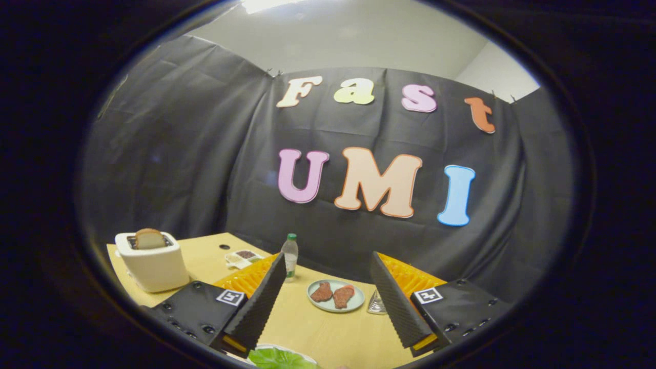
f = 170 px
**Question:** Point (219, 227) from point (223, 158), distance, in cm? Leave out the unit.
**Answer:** 52.2

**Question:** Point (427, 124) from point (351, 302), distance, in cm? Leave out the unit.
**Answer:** 88.6

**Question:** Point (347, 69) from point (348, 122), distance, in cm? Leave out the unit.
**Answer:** 49.5

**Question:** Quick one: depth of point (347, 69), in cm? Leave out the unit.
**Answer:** 78.3

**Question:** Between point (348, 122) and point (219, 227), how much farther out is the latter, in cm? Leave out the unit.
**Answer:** 17.6

